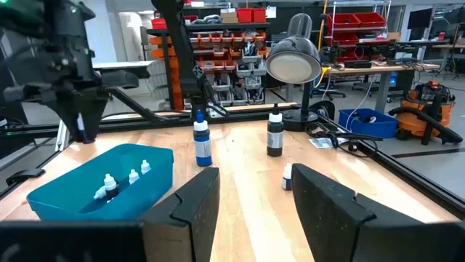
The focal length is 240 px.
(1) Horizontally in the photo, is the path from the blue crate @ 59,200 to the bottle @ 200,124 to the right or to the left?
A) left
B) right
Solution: B) right
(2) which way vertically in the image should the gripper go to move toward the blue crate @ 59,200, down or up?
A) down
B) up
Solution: A) down
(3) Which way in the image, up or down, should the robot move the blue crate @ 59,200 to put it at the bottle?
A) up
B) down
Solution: A) up
